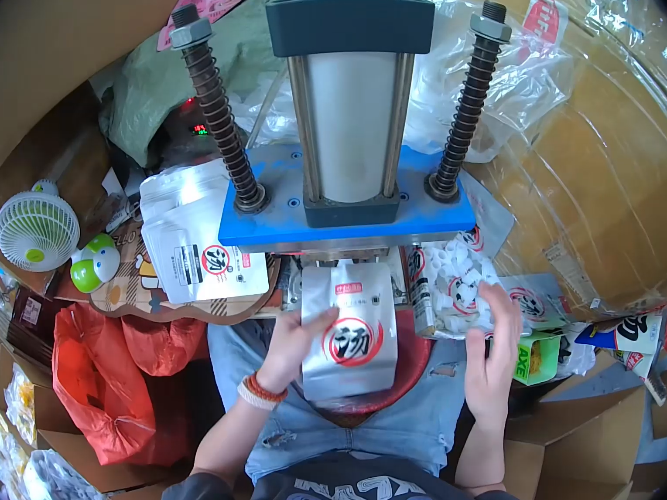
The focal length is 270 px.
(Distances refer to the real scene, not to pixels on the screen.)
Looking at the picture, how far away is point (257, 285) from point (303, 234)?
0.248 metres

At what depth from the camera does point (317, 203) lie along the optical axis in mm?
198

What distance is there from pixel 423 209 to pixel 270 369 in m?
0.248

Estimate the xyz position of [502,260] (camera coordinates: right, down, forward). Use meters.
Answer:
(0.239, 0.015, 0.323)

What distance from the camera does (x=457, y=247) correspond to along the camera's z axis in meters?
0.410

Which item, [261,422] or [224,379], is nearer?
[261,422]

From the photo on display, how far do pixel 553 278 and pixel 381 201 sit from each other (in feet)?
0.835

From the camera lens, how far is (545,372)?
35.1 centimetres

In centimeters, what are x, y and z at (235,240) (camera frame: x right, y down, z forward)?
(-8.4, -0.8, 22.0)

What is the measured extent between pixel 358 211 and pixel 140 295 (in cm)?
47.5

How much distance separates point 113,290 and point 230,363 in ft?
1.006

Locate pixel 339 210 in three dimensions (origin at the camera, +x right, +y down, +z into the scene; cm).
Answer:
(0.4, -3.0, 20.2)

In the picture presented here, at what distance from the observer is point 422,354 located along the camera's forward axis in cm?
54.7

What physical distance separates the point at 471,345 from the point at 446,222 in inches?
4.50

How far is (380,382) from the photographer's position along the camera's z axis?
1.133 feet

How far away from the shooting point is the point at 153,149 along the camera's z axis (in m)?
0.496

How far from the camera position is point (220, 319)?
42.0 centimetres

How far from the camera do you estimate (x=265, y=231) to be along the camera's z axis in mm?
221

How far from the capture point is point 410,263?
0.423 m
